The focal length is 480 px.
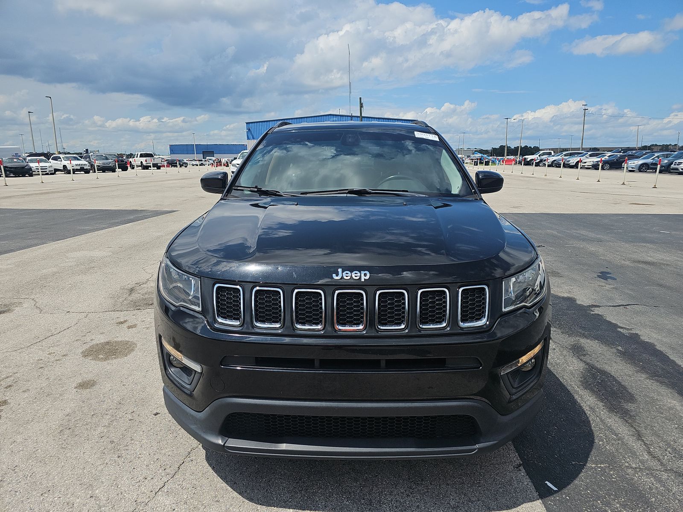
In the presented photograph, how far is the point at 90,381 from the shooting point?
321cm

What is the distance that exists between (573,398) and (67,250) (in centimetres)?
743

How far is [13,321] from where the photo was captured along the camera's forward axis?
14.4 ft

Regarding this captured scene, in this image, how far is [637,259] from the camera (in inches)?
278

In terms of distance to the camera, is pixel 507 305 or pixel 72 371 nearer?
pixel 507 305

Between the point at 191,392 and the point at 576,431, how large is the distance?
2.04m

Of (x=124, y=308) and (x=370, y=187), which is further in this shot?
(x=124, y=308)

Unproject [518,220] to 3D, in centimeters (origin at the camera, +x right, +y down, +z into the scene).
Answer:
(407, -82, 1107)

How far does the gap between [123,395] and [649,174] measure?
42.5m

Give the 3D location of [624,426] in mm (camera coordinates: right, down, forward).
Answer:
(1587, 956, 2699)

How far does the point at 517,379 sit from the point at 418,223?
865 millimetres

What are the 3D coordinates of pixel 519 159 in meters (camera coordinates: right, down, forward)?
(23.67, -12.81, 64.12)

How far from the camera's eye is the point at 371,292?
190 cm

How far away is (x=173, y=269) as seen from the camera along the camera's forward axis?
221 cm

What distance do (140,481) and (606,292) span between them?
16.4ft

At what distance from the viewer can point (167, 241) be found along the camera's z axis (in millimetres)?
8148

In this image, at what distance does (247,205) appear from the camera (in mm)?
2887

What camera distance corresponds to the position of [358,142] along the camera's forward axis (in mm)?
3684

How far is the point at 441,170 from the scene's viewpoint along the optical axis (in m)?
3.48

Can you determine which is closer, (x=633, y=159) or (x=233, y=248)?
(x=233, y=248)

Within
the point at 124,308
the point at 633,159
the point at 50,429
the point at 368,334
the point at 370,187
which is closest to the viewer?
the point at 368,334

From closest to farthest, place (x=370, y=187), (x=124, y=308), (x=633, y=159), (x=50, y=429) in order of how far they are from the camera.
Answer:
1. (x=50, y=429)
2. (x=370, y=187)
3. (x=124, y=308)
4. (x=633, y=159)

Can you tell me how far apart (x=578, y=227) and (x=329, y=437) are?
9627mm
